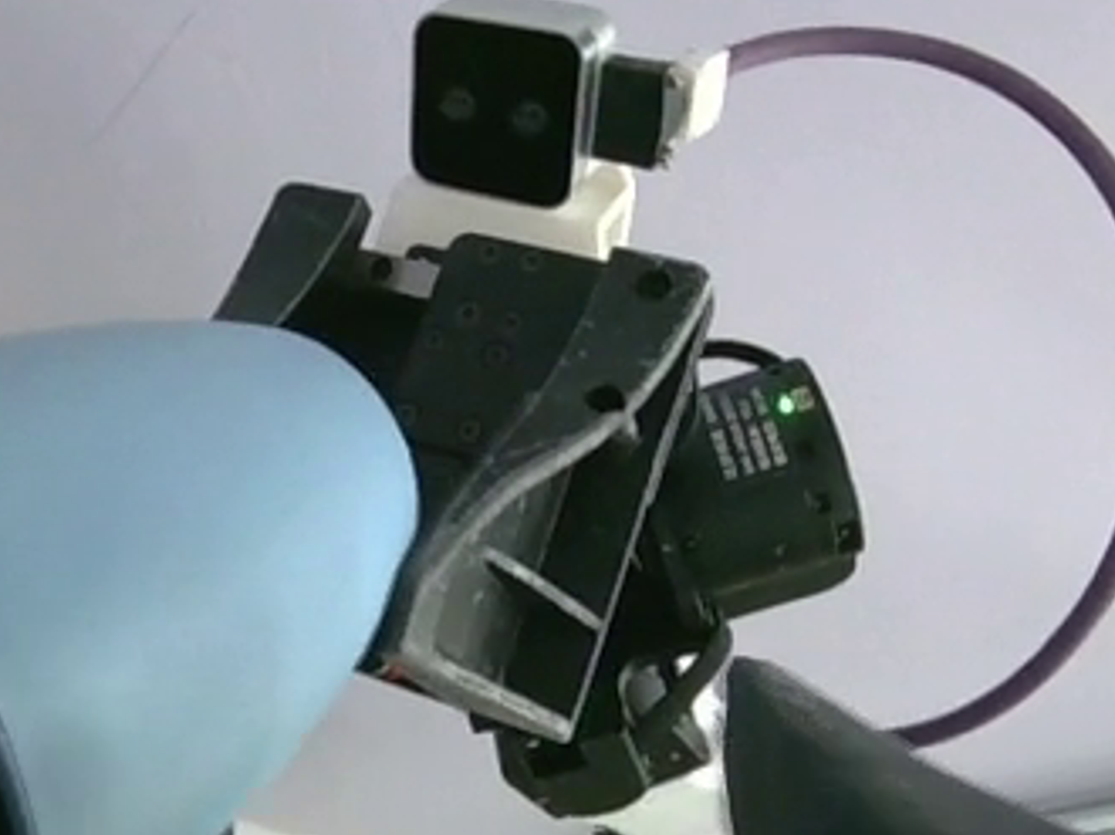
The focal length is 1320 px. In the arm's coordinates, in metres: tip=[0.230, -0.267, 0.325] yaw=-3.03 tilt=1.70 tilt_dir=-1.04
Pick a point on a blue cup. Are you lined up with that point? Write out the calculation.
Blue cup: at (126, 535)
Where the gripper would land if it went straight down: (233, 730)
Gap right in the image ≈ -0.026 m
Gap up in the image ≈ 0.000 m
Image right, in the arm's axes = (cos(yaw), sin(yaw)) = (cos(-3.03), sin(-3.03)) = (-0.994, -0.111)
Image up, in the arm's axes = (-sin(yaw), cos(yaw)) = (0.111, -0.994)
Move = gap right × image right + gap up × image up = -0.026 × (-0.994, -0.111) + 0.000 × (0.111, -0.994) = (0.026, 0.003) m
New position = tip + move = (0.230, -0.267) + (0.026, 0.003) = (0.256, -0.264) m
Length of the move = √(0.026² + 0.003²) = 0.026 m
Lined up (within 0.02 m)? 0.026 ≥ 0.02, so no
